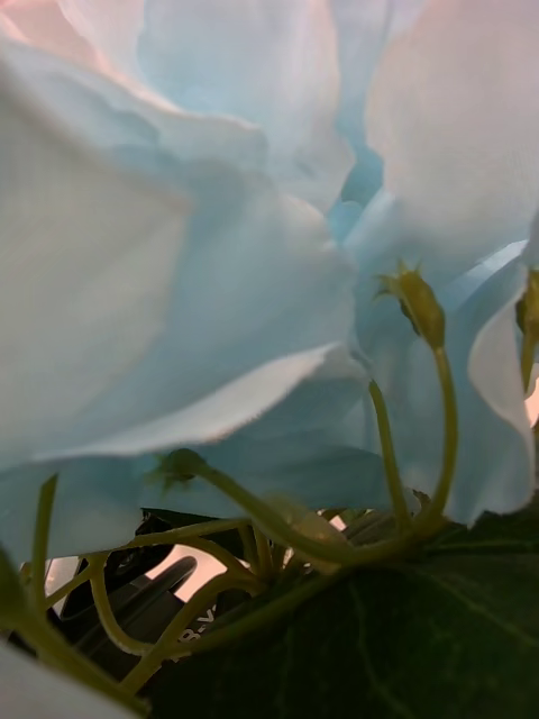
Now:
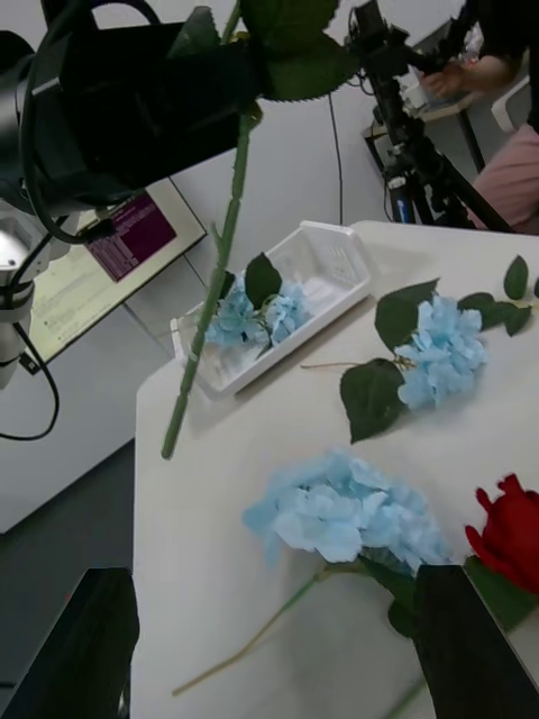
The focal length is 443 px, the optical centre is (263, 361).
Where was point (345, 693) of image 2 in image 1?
out of view
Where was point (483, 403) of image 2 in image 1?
out of view
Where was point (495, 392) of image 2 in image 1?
out of view
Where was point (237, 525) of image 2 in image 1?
out of view
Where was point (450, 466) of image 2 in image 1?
out of view
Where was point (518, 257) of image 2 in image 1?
out of view
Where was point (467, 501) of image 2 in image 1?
out of view
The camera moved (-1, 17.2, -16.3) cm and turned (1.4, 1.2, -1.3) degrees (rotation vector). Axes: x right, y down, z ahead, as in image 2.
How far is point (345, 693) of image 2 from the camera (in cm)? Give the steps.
In image 1: out of view, so can't triangulate
Depth ≈ 32.1 cm
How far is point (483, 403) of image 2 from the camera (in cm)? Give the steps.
In image 1: out of view, so can't triangulate
Depth ≈ 45.0 cm
